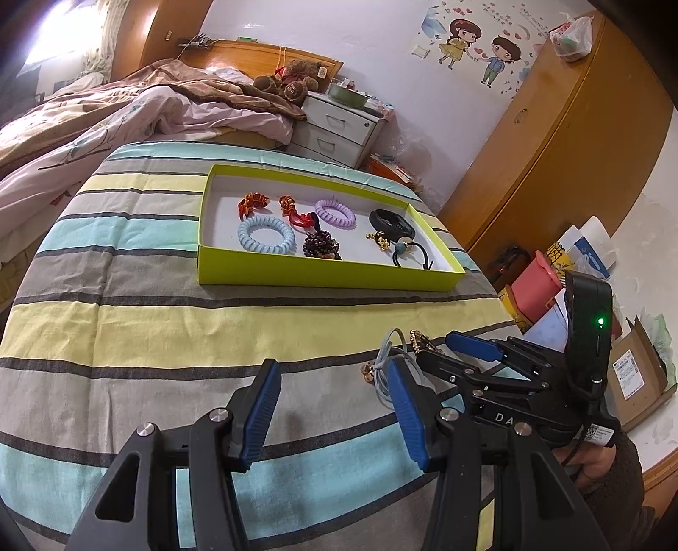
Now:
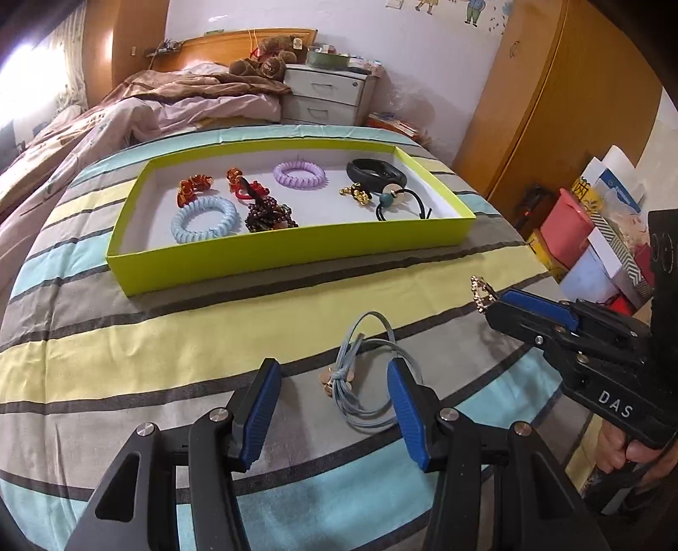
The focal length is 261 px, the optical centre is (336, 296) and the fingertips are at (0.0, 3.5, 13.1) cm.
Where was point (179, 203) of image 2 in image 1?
[240, 213]
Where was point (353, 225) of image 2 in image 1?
[378, 266]
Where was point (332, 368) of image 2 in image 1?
[370, 363]
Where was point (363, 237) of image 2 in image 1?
[384, 275]
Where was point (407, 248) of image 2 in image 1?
[413, 289]
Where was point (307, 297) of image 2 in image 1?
[348, 313]
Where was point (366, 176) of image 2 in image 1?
[386, 225]
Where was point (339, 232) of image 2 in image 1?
[368, 269]
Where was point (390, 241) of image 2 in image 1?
[401, 282]
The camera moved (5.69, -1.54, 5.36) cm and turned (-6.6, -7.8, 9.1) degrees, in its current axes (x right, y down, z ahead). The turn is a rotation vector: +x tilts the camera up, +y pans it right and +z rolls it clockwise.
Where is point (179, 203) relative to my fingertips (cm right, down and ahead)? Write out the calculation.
Same point in image 1: (240, 213)
Lens distortion: too large to triangulate
Depth: about 18.0 cm
Right of the camera: about -13.2 cm
Down from the camera: about -7.9 cm
From the fingertips = (right, down, depth) - fingertips = (-13.2, -7.9, 18.0) - (0.0, 3.5, 13.1) = (-13.2, -11.4, 4.9) cm
If I closed now, would that point be between the fingertips? no
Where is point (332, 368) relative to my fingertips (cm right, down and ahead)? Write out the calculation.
Same point in image 1: (370, 363)
Lens distortion: small
Corrected for the turn = (370, 363) rotated by (6.6, 7.8, -9.1) degrees = (414, 324)
Disparity in x = 414 - 332 = 82 px
Pixels from centre = 414 - 336 = 78 px
Depth = (focal length * move right - pixels from centre * move ahead) / disparity = (261 * 5.69 - 78 * 5.36) / 82 = (1485.09 - 418.08) / 82 = 1067.01 / 82 = 13.0 cm
Right of the camera = (x - centre x) * depth / focal length = (332 - 336) * 13.0 / 261 = -0.2 cm
Down from the camera = (y - centre y) * depth / focal length = (368 - 296) * 13.0 / 261 = 3.6 cm
From the fingertips = (right, down, depth) - fingertips = (-0.2, 3.6, 13.0) - (0.0, 3.5, 13.1) = (-0.2, 0.1, -0.1) cm
If I closed now, would that point be between the fingertips? yes
